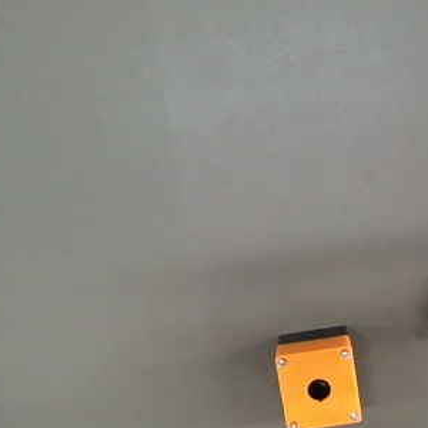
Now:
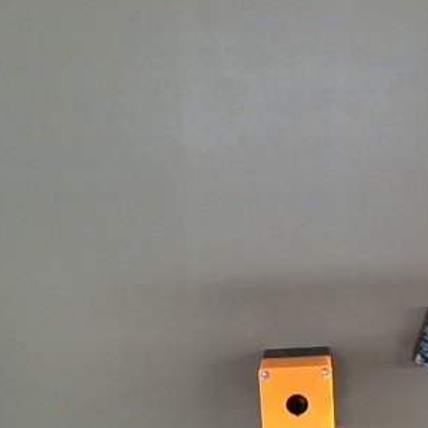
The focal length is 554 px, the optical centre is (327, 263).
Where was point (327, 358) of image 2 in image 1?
[346, 338]
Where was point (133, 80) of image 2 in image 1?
[108, 62]
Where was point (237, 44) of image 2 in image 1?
[216, 11]
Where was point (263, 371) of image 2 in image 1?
[280, 358]
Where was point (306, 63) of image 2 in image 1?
[292, 24]
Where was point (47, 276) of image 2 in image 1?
[43, 280]
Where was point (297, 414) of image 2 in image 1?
[320, 399]
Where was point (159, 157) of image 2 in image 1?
[145, 142]
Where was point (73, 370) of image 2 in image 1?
[82, 375]
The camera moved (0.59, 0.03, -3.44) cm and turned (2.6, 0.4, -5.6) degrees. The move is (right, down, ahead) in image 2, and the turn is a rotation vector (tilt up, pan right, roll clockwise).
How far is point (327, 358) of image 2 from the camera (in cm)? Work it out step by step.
Match in image 1: (346, 338)
Lens distortion: small
With the camera's turn undone = (346, 338) rotated by (-2.6, -0.4, 5.6) degrees = (334, 365)
Disparity in x = 334 − 327 = 7 px, too small to triangulate
Depth ≈ 56.7 cm
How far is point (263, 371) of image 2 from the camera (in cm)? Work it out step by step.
Match in image 1: (280, 358)
Lens distortion: small
With the camera's turn undone = (280, 358) rotated by (-2.6, -0.4, 5.6) degrees = (265, 379)
Disparity in y = 379 − 371 = 8 px, too small to triangulate
Depth ≈ 54.2 cm
